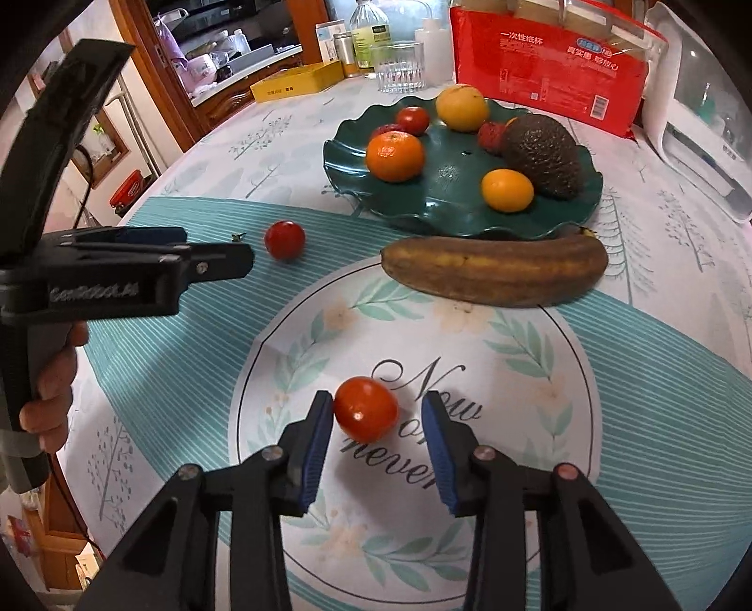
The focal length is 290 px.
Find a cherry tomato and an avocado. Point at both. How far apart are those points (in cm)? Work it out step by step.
Cherry tomato: at (365, 408), depth ~ 11.5 cm
Avocado: at (541, 155), depth ~ 14.9 cm
Gap in the image plane ~ 19.1 cm
Depth gap = 14.9 - 11.5 = 3.4 cm
Total distance = sqrt(gap in the image plane**2 + depth gap**2) = sqrt(19.1**2 + 3.4**2) = 19.4 cm
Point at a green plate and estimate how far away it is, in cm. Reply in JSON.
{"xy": [451, 207], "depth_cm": 18.3}
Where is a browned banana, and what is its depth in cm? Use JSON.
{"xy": [494, 270], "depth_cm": 12.7}
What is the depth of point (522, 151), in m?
0.156
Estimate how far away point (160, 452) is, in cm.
13.7
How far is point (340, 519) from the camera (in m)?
0.113
